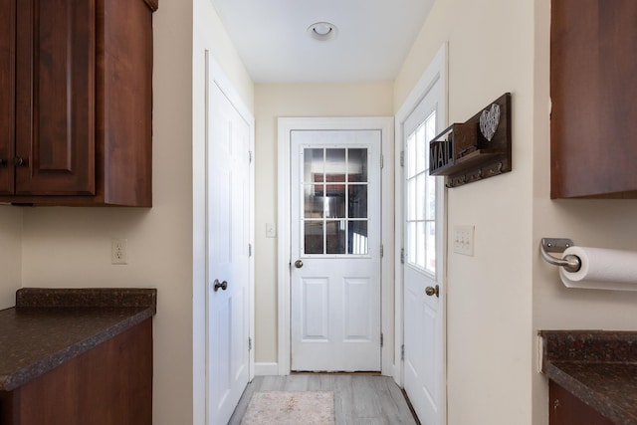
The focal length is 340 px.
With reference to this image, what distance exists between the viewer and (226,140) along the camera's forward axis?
2068 millimetres

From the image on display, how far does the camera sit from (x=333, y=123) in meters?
2.78

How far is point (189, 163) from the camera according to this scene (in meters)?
1.54

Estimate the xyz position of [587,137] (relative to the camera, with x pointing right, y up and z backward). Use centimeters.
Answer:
(67, 19, -85)

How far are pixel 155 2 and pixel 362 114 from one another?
1675 millimetres

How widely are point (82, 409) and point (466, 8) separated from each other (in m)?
2.03

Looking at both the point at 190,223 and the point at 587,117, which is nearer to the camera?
the point at 587,117

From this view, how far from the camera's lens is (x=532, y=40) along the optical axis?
980mm

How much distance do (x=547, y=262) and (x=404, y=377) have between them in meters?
1.87

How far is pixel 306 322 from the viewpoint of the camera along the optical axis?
2.80 m

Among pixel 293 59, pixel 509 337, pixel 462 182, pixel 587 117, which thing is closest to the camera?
pixel 587 117

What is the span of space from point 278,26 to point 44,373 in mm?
1948

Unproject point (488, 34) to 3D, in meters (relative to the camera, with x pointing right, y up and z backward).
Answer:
(0.61, 0.64, -1.23)

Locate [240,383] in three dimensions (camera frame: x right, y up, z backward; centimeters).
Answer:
(-54, -119, -240)

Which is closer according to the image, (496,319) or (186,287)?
(496,319)

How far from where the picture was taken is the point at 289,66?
251 cm

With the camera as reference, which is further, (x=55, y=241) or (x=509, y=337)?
(x=55, y=241)

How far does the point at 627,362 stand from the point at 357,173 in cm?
208

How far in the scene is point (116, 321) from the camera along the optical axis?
126 centimetres

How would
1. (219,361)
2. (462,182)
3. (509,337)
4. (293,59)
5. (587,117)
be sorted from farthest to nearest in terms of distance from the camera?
(293,59) → (219,361) → (462,182) → (509,337) → (587,117)

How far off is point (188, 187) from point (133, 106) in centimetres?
39

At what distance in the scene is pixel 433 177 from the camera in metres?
1.89

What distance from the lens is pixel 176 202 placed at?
1540mm
